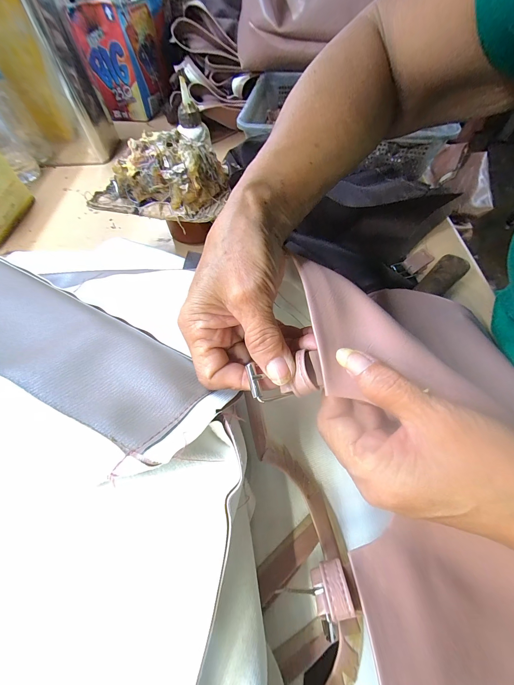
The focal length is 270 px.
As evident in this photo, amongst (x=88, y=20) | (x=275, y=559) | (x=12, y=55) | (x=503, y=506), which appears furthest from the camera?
(x=88, y=20)

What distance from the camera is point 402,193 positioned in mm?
385

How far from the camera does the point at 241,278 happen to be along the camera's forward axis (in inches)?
5.31

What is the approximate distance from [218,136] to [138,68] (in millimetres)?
198

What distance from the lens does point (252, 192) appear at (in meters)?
0.152

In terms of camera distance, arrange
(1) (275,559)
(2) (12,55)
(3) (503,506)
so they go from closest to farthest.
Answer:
(3) (503,506) → (1) (275,559) → (2) (12,55)

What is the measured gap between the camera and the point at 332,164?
183mm

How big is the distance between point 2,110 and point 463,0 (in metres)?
0.664

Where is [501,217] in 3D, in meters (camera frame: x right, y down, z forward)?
(1.311, -0.669, 1.437)

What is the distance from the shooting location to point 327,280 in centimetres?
16.3

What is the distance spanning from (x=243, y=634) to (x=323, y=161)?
266 millimetres

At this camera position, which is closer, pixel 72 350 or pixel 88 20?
pixel 72 350

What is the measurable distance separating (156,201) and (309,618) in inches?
15.44

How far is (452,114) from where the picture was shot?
0.720ft

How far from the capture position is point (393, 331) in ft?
0.493

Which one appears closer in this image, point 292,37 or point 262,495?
point 262,495

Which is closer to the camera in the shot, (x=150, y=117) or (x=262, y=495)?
(x=262, y=495)

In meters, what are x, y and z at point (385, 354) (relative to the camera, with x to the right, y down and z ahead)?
(0.069, 0.006, 0.144)

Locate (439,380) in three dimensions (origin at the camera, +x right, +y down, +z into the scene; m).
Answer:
(0.091, 0.019, 0.133)

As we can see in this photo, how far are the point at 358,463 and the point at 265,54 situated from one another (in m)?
0.644

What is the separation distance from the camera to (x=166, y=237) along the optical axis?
0.398m

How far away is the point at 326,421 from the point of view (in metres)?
0.138

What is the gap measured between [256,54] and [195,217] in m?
0.389
